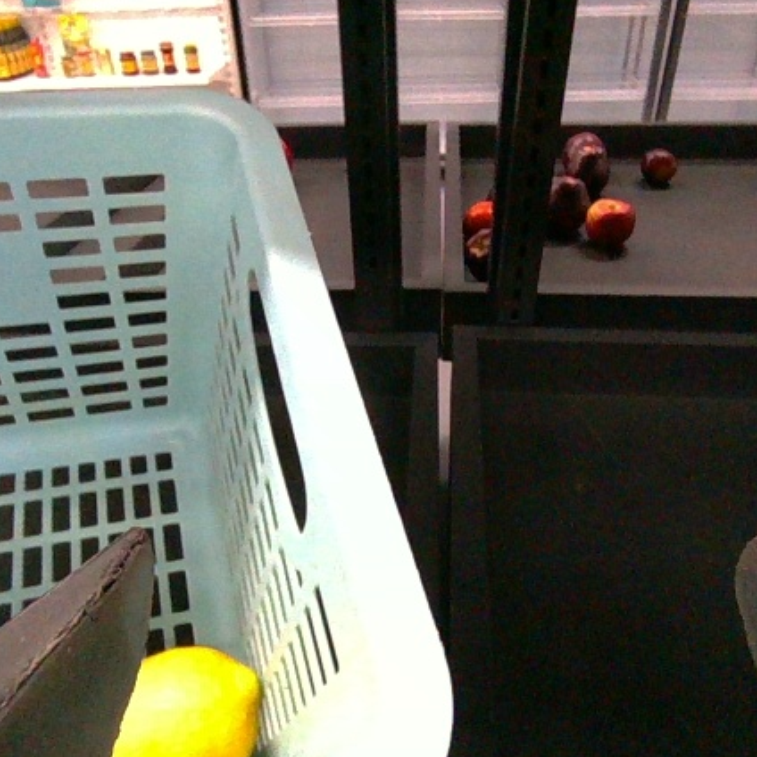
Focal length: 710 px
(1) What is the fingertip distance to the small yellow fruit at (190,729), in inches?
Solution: approx. 7.8 inches
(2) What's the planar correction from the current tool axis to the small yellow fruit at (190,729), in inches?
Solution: 3.1 inches left, 6.3 inches down
